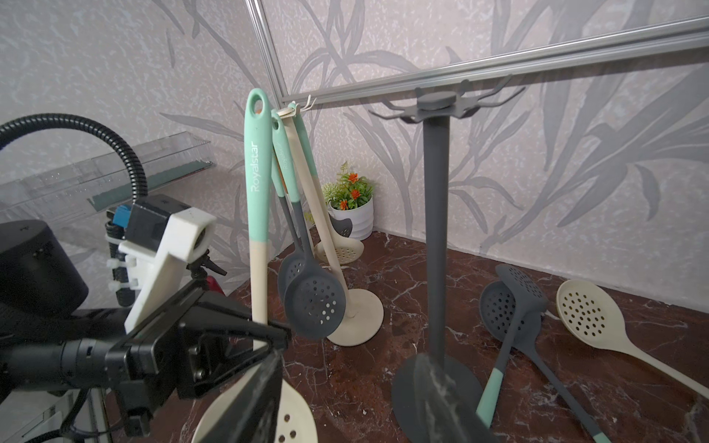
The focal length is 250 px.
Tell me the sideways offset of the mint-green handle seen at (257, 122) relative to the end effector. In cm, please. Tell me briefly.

Best guess: 6.7 cm left.

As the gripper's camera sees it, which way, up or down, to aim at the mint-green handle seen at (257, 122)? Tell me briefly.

It has to go up to point at the mint-green handle seen at (257, 122).

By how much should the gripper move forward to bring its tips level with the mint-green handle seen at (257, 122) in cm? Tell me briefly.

That'd be 13.2 cm.

